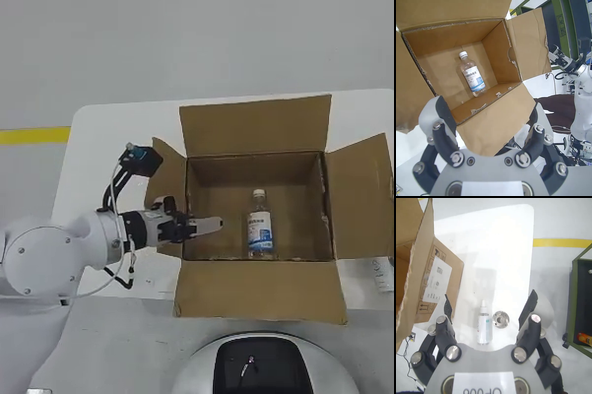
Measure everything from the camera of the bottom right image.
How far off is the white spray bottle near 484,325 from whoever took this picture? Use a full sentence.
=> Looking through the camera, the white spray bottle near 484,325 is about 0.277 meters away.
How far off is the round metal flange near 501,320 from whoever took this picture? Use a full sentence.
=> Looking through the camera, the round metal flange near 501,320 is about 0.286 meters away.
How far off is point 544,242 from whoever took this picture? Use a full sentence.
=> Looking through the camera, point 544,242 is about 0.894 meters away.
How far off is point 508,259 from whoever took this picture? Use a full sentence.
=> Looking through the camera, point 508,259 is about 0.323 meters away.
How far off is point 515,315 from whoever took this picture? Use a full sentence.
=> Looking through the camera, point 515,315 is about 0.291 meters away.
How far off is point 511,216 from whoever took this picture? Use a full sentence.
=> Looking through the camera, point 511,216 is about 0.342 meters away.
